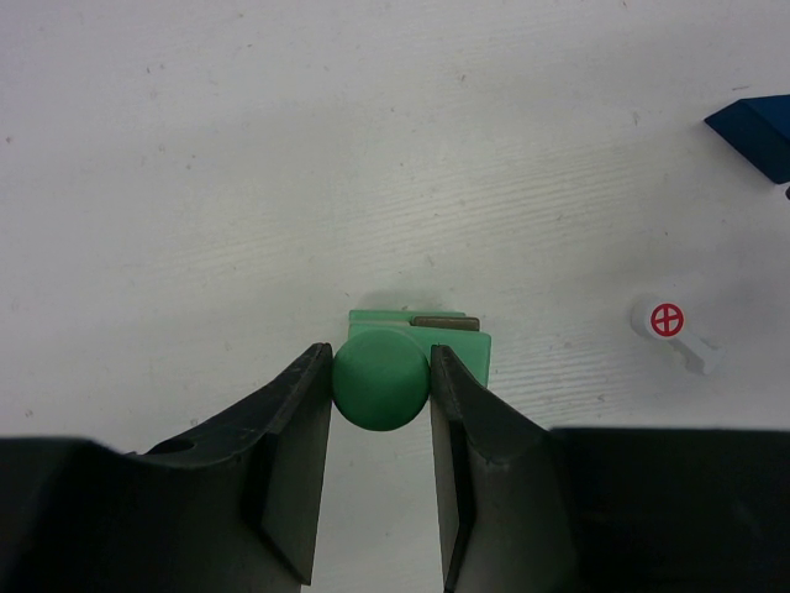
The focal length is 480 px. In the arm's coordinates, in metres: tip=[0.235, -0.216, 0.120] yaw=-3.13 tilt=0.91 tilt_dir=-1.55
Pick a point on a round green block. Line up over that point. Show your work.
Round green block: pixel (379, 371)
Where the gripper would land: (376, 379)
Error right in the image ~ 0.002 m
Error up in the image ~ 0.003 m
Image right, in the arm's axes = (cos(yaw), sin(yaw)) = (cos(-3.13), sin(-3.13)) = (-1.000, -0.012)
Image up, in the arm's axes = (-sin(yaw), cos(yaw)) = (0.012, -1.000)
Move = error right * image right + error up * image up = 0.002 * (-1.000, -0.012) + 0.003 * (0.012, -1.000) = (-0.002, -0.003) m
Goal = tip + move = (0.235, -0.216) + (-0.002, -0.003) = (0.233, -0.219) m
Distance to move = sqrt((-0.002)**2 + (-0.003)**2) = 0.004 m
Lined up already (within 0.02 m)? 0.004 < 0.02, so yes
